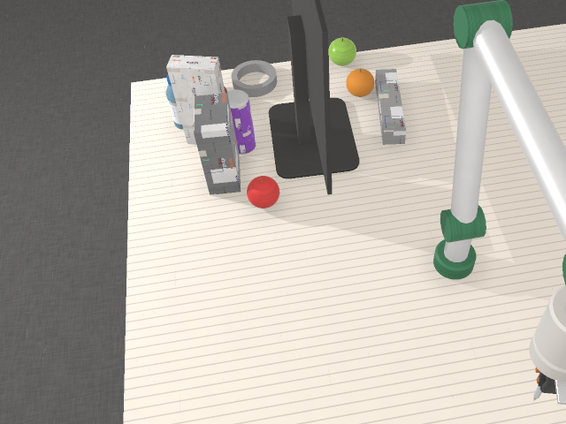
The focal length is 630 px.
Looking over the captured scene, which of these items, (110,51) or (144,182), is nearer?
(144,182)

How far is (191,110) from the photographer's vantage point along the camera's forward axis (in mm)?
1260

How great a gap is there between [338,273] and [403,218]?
6.84 inches

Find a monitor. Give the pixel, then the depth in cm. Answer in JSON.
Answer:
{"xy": [315, 88], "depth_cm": 103.6}

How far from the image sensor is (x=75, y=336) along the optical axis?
1.793m

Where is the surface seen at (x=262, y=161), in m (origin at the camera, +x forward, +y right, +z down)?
(1.290, -0.042, -0.104)

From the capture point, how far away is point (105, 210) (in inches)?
81.94

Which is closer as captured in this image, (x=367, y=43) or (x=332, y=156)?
(x=332, y=156)

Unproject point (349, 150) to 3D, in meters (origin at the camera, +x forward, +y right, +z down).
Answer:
(1.277, 0.137, -0.126)

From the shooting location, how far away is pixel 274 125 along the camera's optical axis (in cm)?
134.0

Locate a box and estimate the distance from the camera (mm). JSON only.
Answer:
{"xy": [217, 143], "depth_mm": 1135}

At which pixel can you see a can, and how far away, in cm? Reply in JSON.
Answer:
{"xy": [242, 121], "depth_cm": 123.4}

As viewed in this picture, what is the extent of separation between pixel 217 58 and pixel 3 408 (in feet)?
3.658

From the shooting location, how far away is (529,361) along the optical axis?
0.970 m

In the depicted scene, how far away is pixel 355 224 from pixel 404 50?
1.776 ft

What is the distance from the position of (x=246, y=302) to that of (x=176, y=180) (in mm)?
328

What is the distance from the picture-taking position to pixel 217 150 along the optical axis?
1.149m

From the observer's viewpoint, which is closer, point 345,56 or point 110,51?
point 345,56

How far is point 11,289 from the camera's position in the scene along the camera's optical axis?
6.280ft

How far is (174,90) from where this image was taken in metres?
1.225
